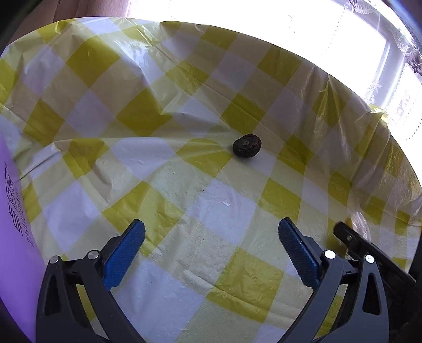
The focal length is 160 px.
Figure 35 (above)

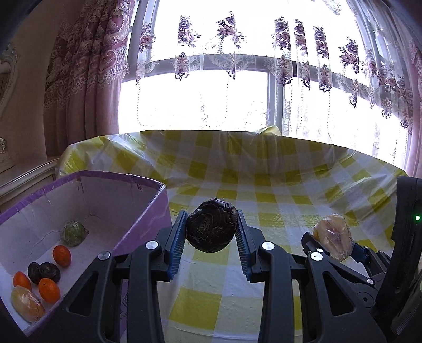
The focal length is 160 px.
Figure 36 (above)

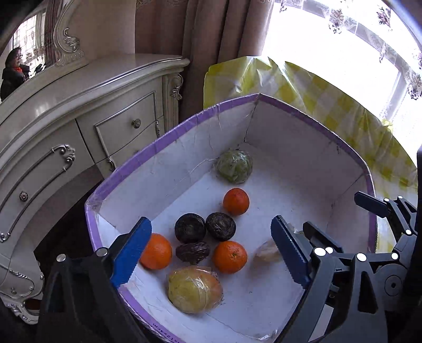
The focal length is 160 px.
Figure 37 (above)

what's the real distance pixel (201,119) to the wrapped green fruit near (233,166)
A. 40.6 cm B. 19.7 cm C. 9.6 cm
C. 9.6 cm
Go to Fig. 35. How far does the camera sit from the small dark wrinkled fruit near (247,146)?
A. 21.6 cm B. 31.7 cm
A. 21.6 cm
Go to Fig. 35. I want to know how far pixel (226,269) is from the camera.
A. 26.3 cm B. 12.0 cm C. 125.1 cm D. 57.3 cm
B. 12.0 cm
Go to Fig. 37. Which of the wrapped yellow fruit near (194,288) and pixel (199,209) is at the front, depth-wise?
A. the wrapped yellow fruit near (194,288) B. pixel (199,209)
A. the wrapped yellow fruit near (194,288)
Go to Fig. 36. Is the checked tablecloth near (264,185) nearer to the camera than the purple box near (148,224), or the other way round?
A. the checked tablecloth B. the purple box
B. the purple box
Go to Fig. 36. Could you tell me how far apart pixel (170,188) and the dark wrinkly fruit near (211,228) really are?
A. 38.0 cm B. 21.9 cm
A. 38.0 cm
